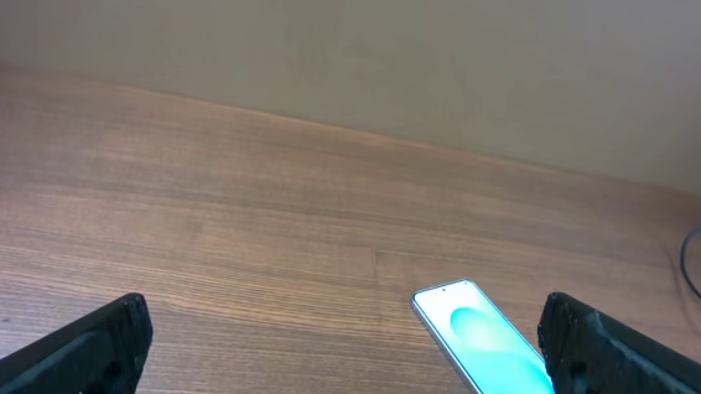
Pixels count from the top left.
92 millimetres forward along the gripper axis — would that still leave it short of the phone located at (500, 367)? Reply YES or NO. -> YES.
lateral delta fingertips to the phone
Roughly is fine. -> 112 millimetres to the right.
